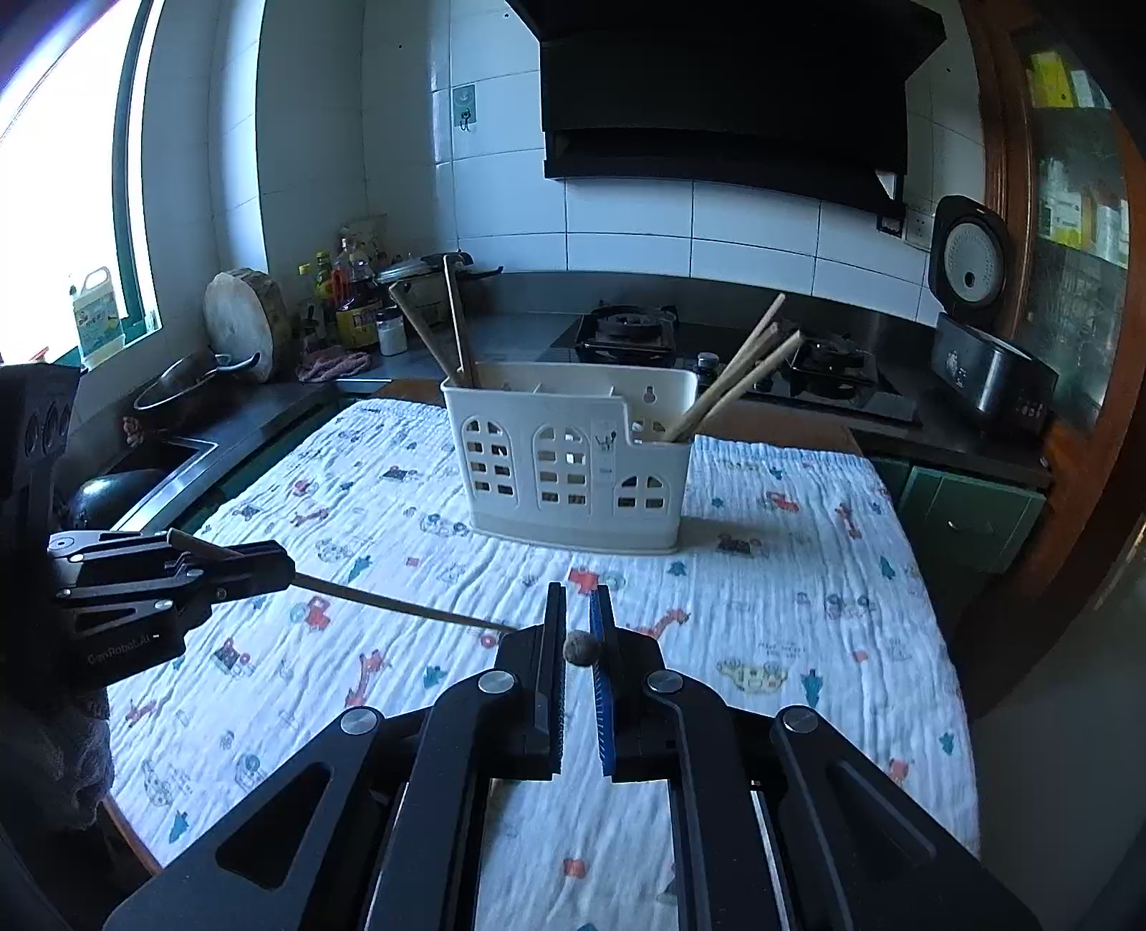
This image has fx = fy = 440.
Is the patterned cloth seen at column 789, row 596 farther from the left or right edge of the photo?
Left
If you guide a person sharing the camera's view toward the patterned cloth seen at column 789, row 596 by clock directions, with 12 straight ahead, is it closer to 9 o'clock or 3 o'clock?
3 o'clock
